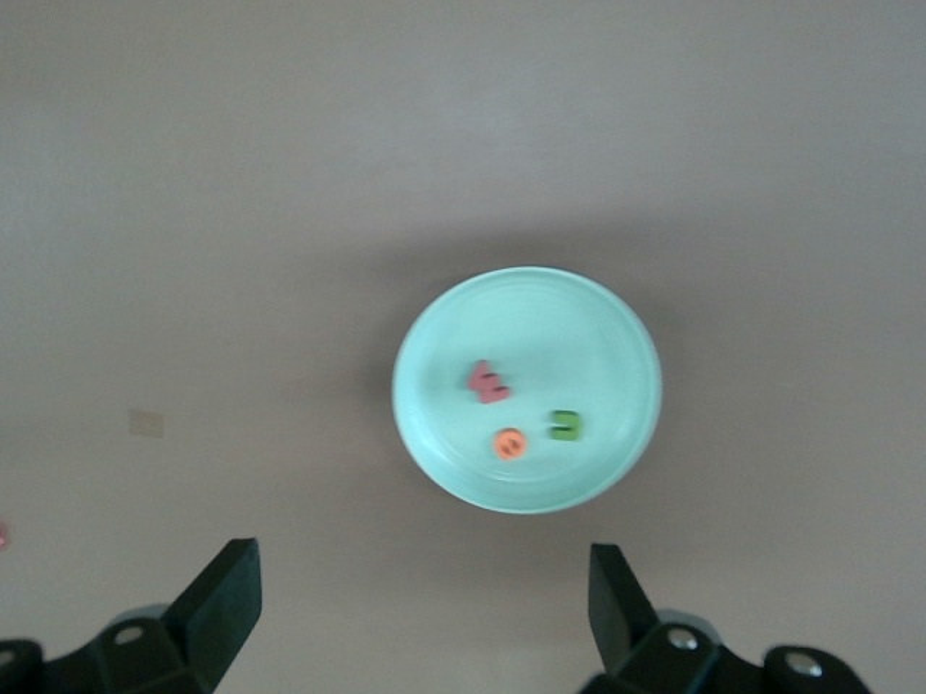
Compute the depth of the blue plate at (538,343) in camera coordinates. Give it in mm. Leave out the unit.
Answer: 431
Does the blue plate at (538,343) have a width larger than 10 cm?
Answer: yes
